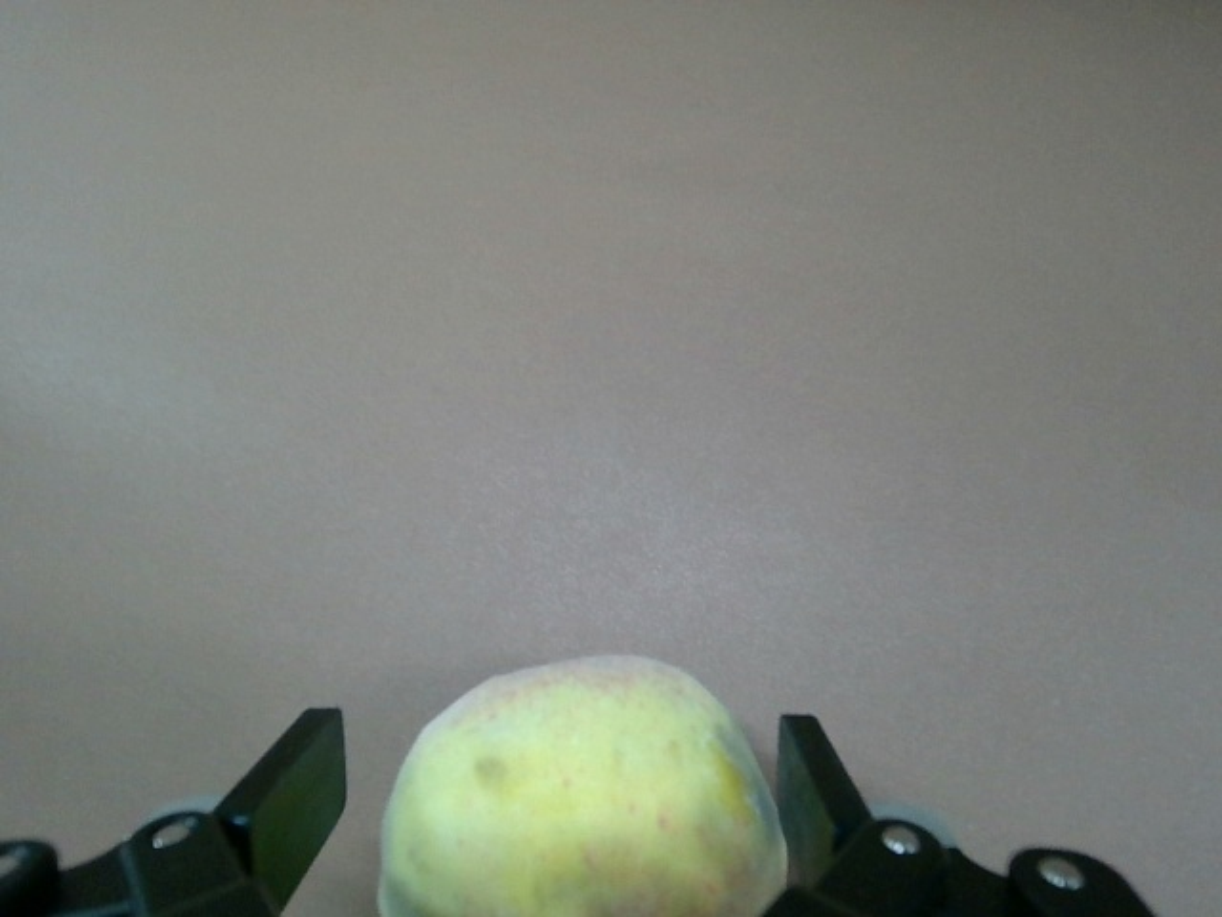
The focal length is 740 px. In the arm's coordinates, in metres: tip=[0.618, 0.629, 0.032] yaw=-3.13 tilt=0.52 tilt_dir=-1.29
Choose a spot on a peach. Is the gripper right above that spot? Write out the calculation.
Peach: pixel (583, 793)
Where the gripper would land: (567, 730)
Error right in the picture: about 0.008 m
Error up in the picture: about -0.012 m
Picture right, in the arm's axes = (cos(yaw), sin(yaw)) = (cos(-3.13), sin(-3.13)) = (-1.000, -0.012)
Picture up, in the arm's axes = (-sin(yaw), cos(yaw)) = (0.012, -1.000)
Move = error right * picture right + error up * picture up = 0.008 * (-1.000, -0.012) + (-0.012) * (0.012, -1.000) = (-0.008, 0.012) m
New position = tip + move = (0.618, 0.629) + (-0.008, 0.012) = (0.610, 0.641) m
Length of the move = sqrt((-0.008)^2 + 0.012^2) = 0.014 m
Lined up (within 0.02 m)? 0.014 < 0.02, so yes
